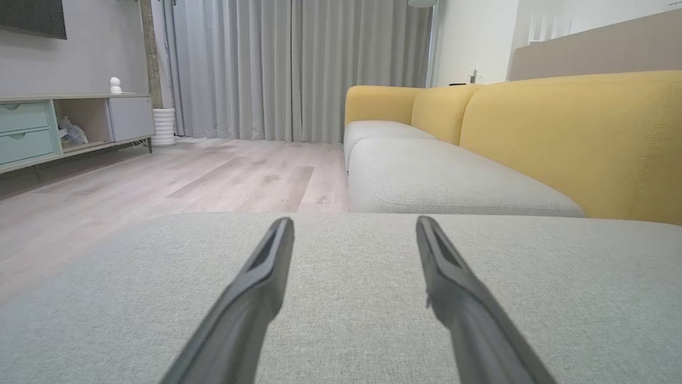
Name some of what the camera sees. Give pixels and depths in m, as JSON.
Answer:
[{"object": "TV cabinet", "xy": [27, 130], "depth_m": 1.617}]

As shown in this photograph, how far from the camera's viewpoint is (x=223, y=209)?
1553mm

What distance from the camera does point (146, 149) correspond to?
2905 mm

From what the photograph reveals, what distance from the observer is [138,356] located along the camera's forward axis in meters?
0.229

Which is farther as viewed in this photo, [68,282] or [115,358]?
[68,282]

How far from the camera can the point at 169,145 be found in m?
3.123

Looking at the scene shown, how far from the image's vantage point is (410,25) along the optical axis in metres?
3.482

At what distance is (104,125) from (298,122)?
1.936 metres

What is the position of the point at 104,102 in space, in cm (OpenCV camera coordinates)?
(-164.6, -62.4, 220.3)

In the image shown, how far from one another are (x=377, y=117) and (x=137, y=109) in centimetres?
198.9

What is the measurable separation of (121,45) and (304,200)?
95.64 inches

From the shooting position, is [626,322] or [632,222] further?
[632,222]

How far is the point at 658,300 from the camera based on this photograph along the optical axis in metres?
0.289

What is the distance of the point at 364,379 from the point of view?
214mm

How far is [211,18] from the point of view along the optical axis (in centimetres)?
345.4

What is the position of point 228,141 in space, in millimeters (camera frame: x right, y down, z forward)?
(-1227, -548, 3496)

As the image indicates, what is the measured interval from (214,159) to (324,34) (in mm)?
1923

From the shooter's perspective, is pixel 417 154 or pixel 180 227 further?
pixel 417 154
